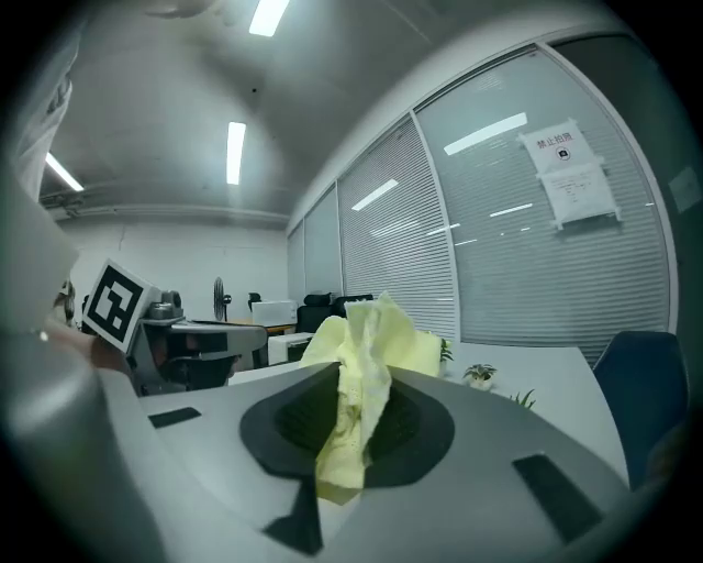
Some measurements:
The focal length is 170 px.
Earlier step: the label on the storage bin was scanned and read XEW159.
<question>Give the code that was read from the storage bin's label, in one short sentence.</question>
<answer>The storage bin's label read XEW159.</answer>
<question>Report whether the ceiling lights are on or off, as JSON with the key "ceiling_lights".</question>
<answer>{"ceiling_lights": "on"}</answer>
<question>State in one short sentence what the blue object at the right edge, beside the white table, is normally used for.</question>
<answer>It is a chair, used for sitting on.</answer>
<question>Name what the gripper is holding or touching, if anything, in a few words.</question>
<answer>A crumpled yellow cloth</answer>
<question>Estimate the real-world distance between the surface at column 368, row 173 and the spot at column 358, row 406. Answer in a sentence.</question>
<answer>The distance of the surface at column 368, row 173 from the spot at column 358, row 406 is about 1.69 m.</answer>
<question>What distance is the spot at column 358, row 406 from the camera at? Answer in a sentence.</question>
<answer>The spot at column 358, row 406 lies at roughly 0.09 m from the camera.</answer>
